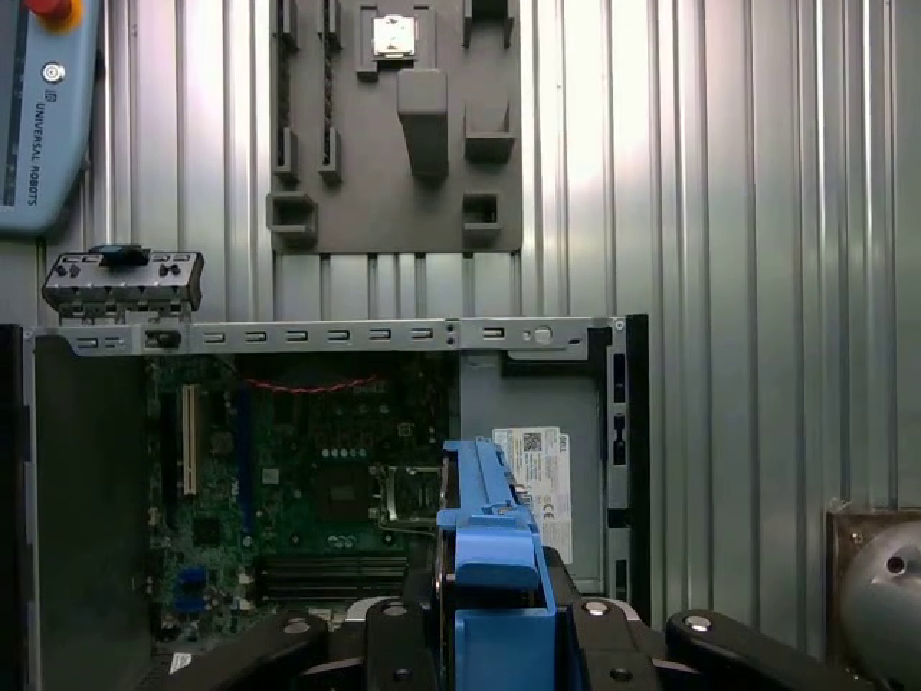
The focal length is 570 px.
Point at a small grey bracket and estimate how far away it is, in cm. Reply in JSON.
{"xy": [123, 281], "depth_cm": 34.0}
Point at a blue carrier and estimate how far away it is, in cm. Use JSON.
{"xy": [498, 582], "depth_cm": 11.5}
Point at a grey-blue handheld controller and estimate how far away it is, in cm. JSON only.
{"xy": [45, 117], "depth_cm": 43.9}
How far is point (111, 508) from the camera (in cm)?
39.9
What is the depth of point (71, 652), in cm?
34.2
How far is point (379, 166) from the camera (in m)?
0.471
